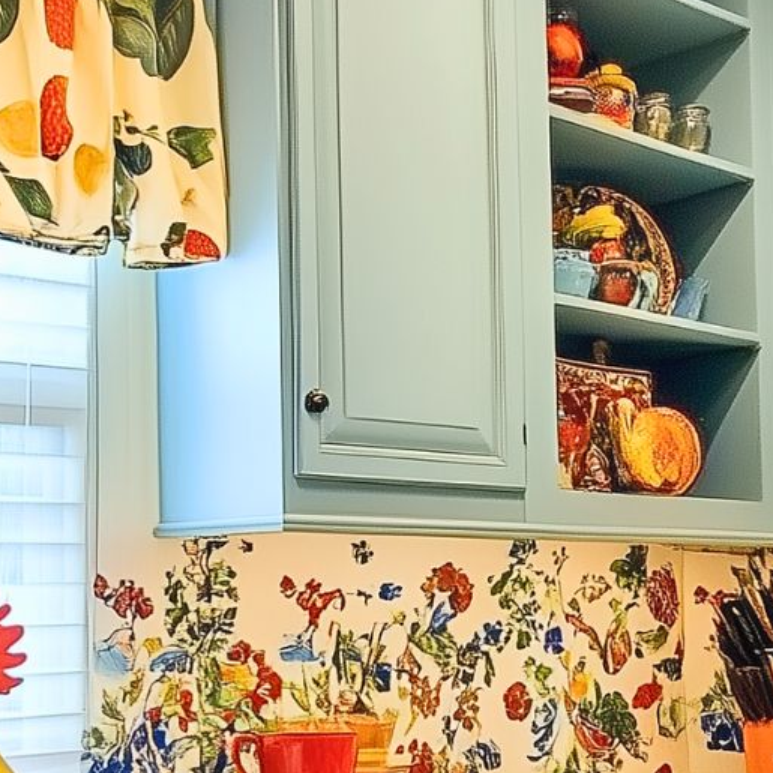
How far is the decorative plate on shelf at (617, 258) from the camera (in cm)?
288.3
